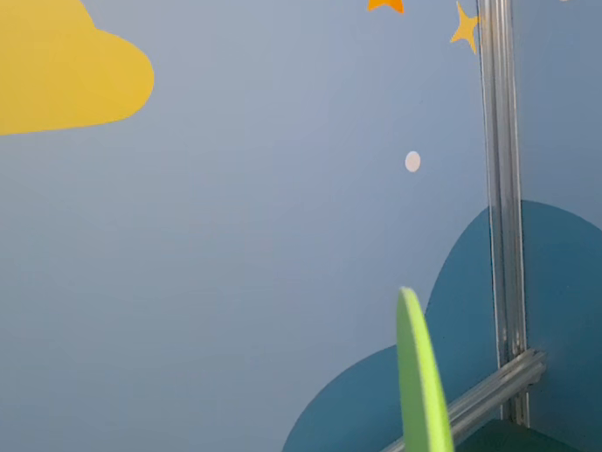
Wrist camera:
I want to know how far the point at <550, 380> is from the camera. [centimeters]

about 82.1 cm

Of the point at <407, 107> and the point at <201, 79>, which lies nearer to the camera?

the point at <201, 79>

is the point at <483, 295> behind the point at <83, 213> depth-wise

yep

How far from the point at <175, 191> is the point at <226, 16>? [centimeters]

about 15.2 cm

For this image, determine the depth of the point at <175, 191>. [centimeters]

about 56.0 cm

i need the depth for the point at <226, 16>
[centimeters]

about 56.3 cm

